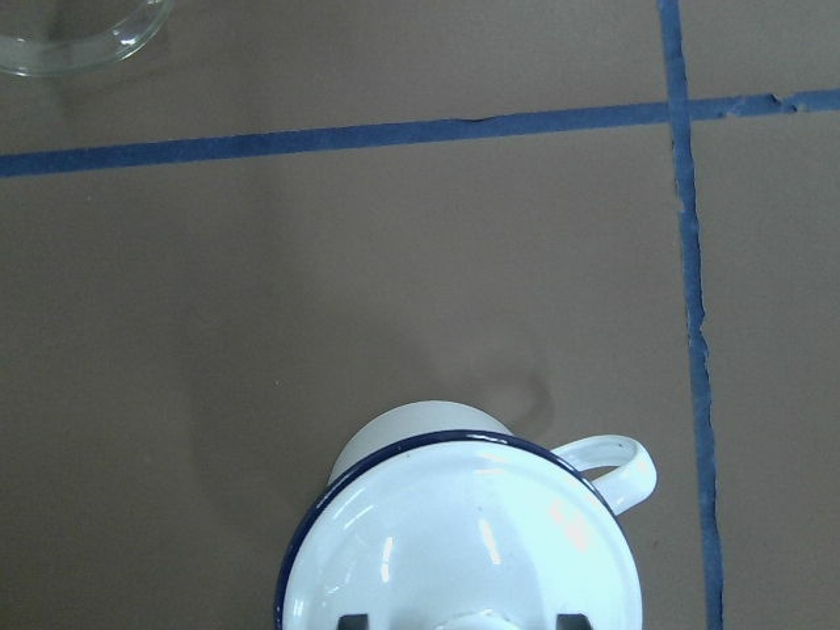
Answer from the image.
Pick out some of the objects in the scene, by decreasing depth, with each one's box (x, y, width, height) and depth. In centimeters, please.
1. clear glass bowl: [0, 0, 173, 76]; 26.3 cm
2. white enamel mug: [329, 400, 327, 114]; 21.8 cm

